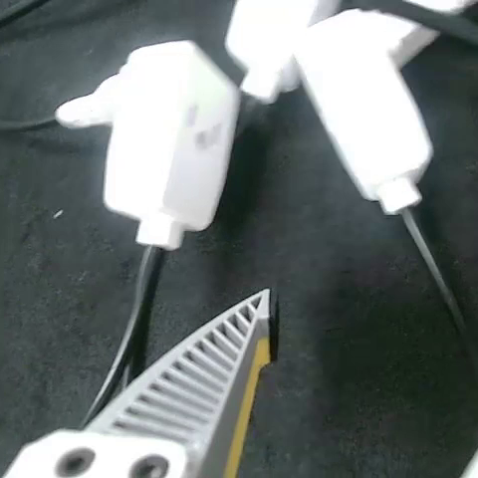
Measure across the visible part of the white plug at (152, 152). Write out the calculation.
Physical span ~ 5.1 cm
Edges: (105, 188), (237, 89)
Apparent span = sqrt((237 - 105)**2 + (188 - 89)**2) = 165 px
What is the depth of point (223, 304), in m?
0.150
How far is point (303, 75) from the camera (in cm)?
13.6
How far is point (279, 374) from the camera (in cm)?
14.4
